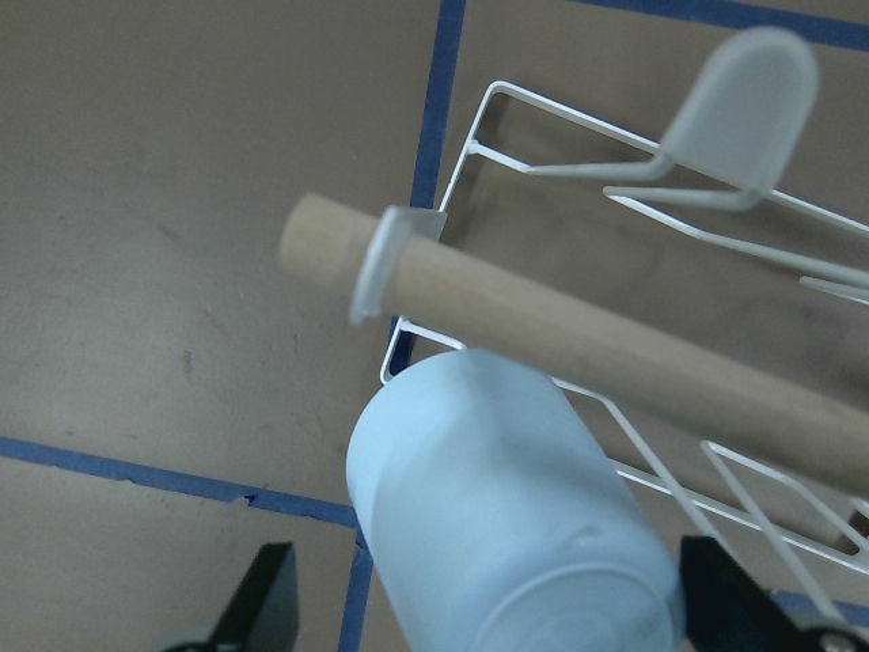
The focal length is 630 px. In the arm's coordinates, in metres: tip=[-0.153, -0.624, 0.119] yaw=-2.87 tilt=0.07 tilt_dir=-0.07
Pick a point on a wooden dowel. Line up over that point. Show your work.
Wooden dowel: pixel (610, 338)
Spot straight below the gripper: (483, 553)
Offset right in the picture ≈ 0.021 m
Offset up in the picture ≈ 0.061 m
Picture right, in the arm's axes = (cos(yaw), sin(yaw)) = (cos(-2.87), sin(-2.87)) = (-0.963, -0.268)
Picture up, in the arm's axes = (-sin(yaw), cos(yaw)) = (0.268, -0.963)
Move = offset right * picture right + offset up * picture up = 0.021 * (-0.963, -0.268) + 0.061 * (0.268, -0.963) = (-0.004, -0.064) m
New position = tip + move = (-0.153, -0.624) + (-0.004, -0.064) = (-0.157, -0.688) m
Length of the move = sqrt((-0.004)^2 + (-0.064)^2) = 0.064 m
Lined up already (within 0.02 m)? 0.064 >= 0.02, so no
